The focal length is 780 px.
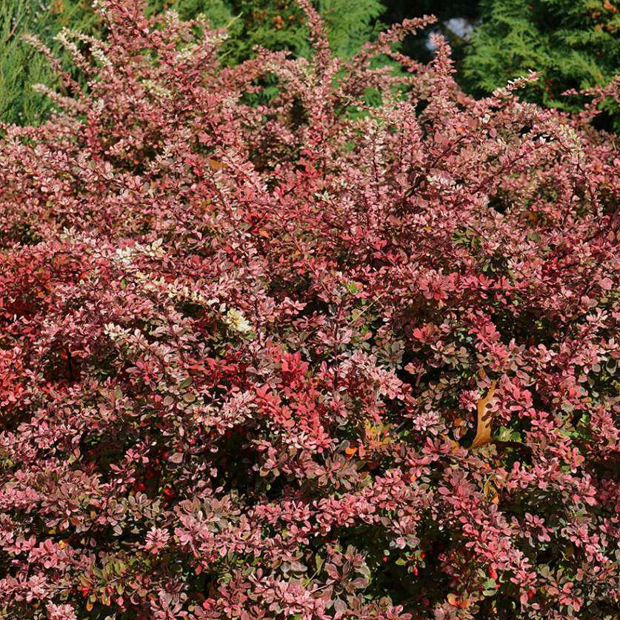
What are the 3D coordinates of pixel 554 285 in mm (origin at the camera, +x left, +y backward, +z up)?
(-686, -2183, 69)

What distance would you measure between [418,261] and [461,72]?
20.8ft

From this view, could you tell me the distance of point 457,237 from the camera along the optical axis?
246cm

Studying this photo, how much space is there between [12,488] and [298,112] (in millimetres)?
2453

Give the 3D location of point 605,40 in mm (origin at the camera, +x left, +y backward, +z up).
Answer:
(-2071, -5414, 1889)

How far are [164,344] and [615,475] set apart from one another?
1250 millimetres

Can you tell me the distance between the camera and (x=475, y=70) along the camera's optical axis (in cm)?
618

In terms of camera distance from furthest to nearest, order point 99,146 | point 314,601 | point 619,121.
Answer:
point 619,121
point 99,146
point 314,601

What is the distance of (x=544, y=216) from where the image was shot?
292 centimetres

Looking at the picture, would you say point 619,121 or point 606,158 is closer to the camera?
point 606,158

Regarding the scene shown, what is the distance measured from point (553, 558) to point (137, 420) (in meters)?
1.18

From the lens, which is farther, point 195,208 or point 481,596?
point 195,208

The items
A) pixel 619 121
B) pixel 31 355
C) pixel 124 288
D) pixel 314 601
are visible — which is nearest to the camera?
pixel 314 601

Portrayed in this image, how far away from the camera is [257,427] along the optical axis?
203 centimetres

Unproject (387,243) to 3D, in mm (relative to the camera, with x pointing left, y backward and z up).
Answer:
(-231, -2339, 200)

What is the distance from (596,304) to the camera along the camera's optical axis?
7.05 ft

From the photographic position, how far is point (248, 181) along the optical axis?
2.32 metres

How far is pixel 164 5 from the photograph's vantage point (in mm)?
5578

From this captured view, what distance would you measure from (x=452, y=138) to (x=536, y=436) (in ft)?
3.56

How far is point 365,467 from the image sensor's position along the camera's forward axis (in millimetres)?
2168

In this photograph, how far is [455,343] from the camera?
2.24m

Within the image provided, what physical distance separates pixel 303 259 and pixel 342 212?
0.22 metres

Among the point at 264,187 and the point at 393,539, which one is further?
the point at 264,187
